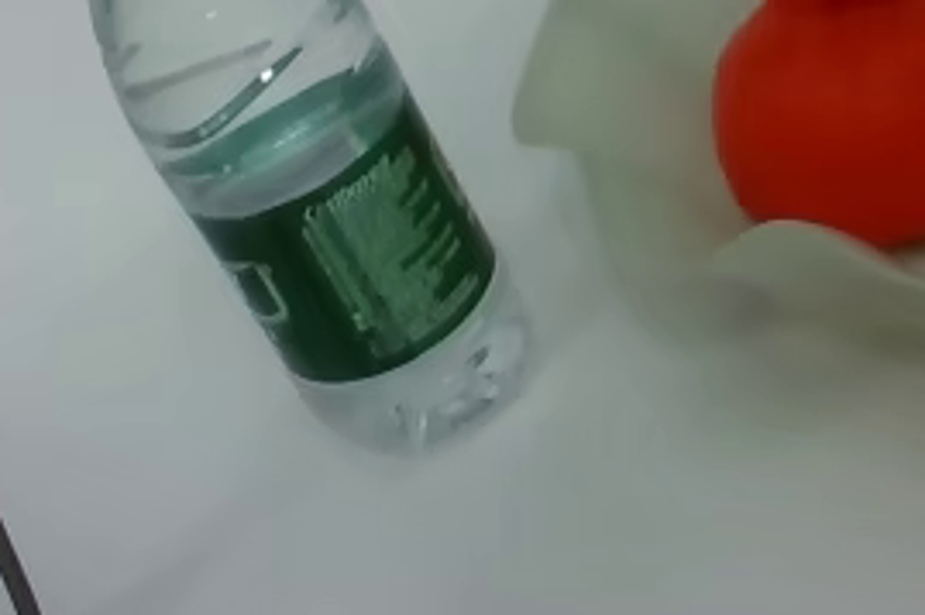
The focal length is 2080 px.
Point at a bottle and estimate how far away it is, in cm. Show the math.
Position in the image: (252, 66)
Endpoints: (156, 163), (376, 36)
Size in the image = √((376 - 156)² + (163 - 36)²) = 254 px
True size ≈ 5.6 cm
Depth = focal length × true size / size in the image = 2080 × 5.6 / 254 = 45.9 cm
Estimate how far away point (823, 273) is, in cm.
42.0
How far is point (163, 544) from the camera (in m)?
0.513
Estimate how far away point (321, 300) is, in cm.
46.9
